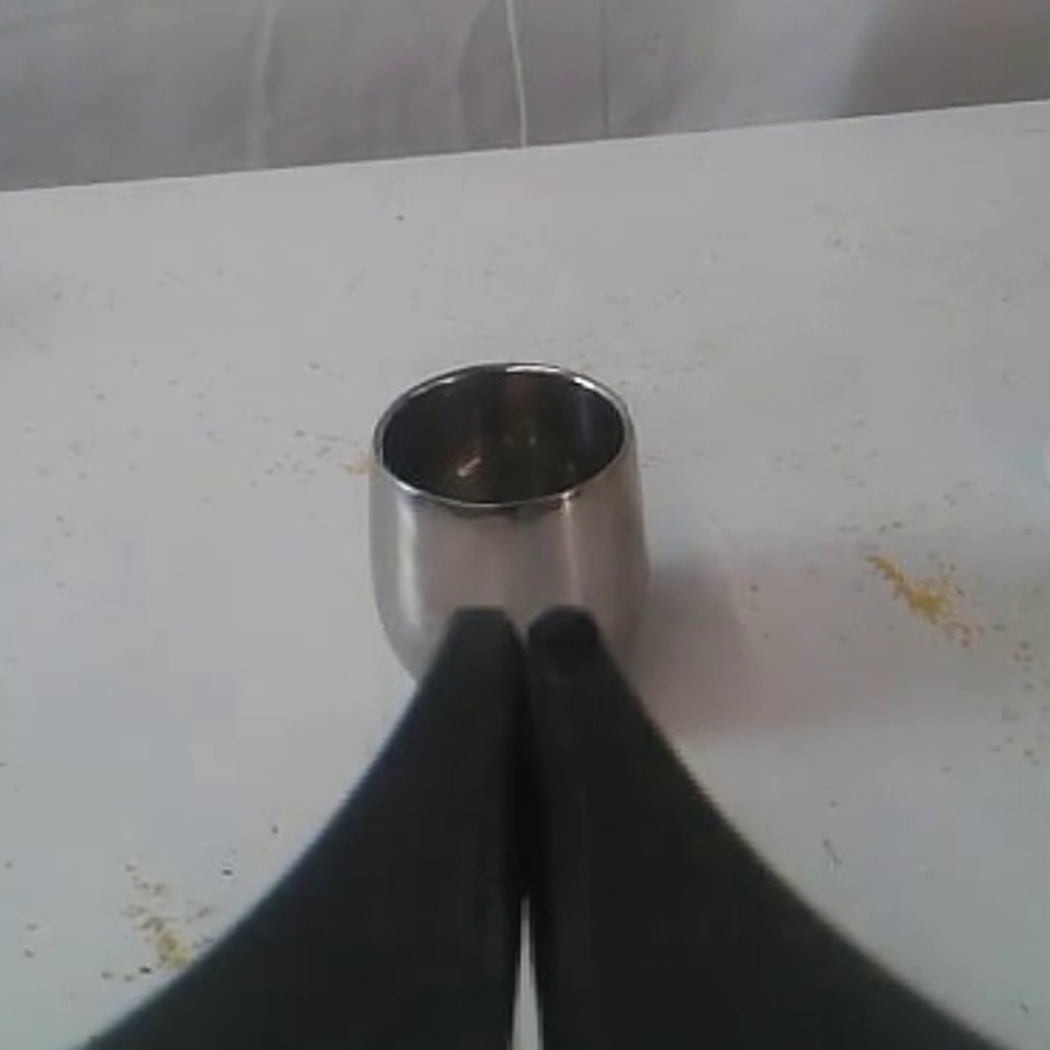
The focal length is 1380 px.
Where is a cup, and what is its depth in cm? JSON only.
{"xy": [502, 465], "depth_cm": 38.6}
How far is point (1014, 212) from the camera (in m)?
0.617
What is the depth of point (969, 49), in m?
0.773
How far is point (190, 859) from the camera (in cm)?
33.0
